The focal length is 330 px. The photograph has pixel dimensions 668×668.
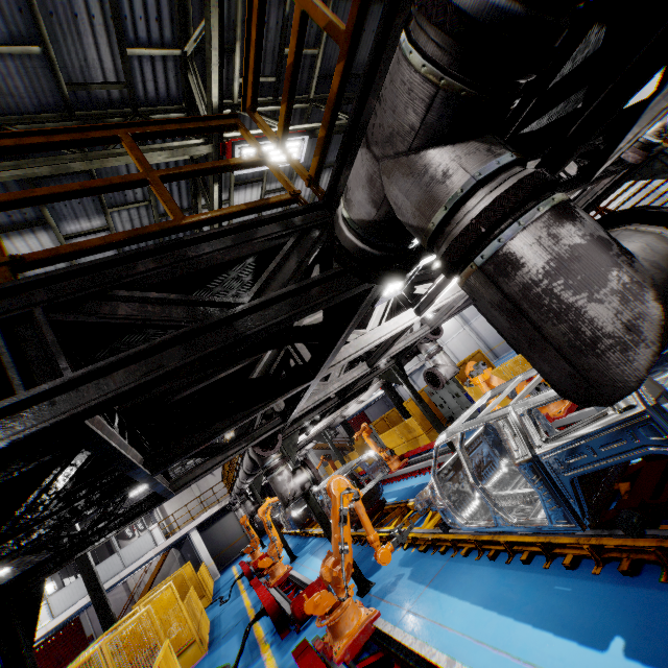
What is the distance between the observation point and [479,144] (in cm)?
123

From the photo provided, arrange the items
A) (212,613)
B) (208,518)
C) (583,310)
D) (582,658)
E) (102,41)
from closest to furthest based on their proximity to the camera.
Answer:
(583,310) < (582,658) < (102,41) < (212,613) < (208,518)

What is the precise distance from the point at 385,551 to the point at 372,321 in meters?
3.73

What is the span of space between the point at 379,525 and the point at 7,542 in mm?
8594

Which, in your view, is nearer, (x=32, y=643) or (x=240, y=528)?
(x=32, y=643)

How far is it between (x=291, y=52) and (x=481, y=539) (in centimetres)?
635

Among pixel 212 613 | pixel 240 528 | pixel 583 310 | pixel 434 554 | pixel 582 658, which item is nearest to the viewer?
pixel 583 310

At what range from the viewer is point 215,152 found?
20.0 ft

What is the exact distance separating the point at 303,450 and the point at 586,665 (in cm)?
1779

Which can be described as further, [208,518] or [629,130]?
[208,518]

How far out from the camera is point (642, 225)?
4.55 ft

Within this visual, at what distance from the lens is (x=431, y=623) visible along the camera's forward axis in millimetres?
4520

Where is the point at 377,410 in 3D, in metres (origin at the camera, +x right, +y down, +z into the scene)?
(6.03, 10.68, 46.50)

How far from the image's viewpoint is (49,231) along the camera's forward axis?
663cm

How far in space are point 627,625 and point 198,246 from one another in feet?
15.1

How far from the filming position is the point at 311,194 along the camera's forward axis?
10.6 meters

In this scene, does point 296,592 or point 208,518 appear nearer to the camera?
point 296,592

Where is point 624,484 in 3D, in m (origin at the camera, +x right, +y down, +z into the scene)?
(3.62, 1.88, 4.16)

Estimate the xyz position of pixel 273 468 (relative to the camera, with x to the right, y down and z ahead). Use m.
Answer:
(-1.16, 2.59, 6.46)

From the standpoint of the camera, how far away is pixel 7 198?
2.02 metres

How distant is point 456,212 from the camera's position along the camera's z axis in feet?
4.16

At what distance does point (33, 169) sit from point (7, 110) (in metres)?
1.18

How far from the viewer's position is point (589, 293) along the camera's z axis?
3.52 feet
